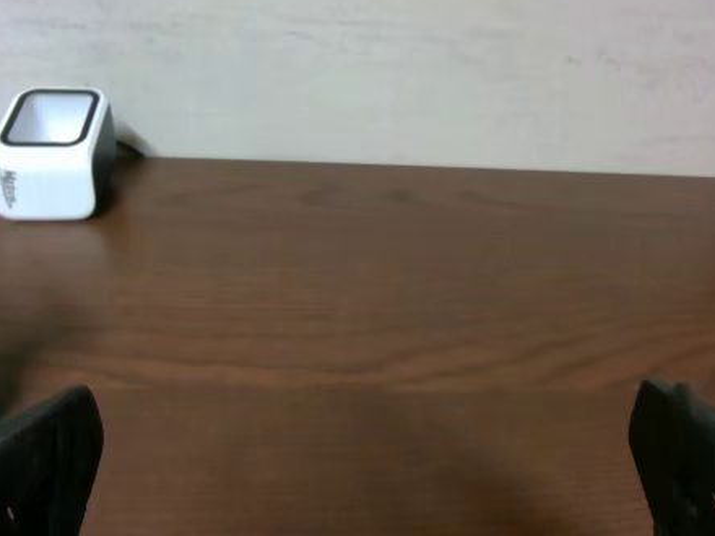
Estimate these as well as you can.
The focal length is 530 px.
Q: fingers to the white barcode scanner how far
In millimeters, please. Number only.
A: 445
